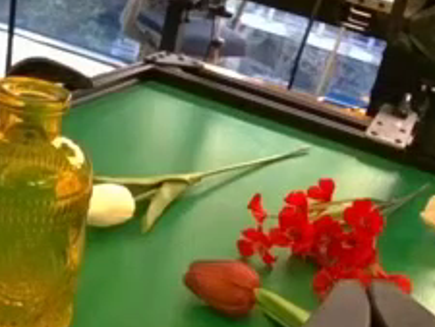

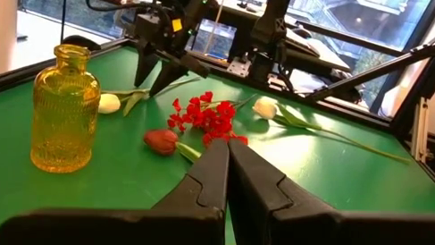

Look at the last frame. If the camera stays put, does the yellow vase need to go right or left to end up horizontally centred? Right
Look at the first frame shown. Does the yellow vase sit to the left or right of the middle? Left
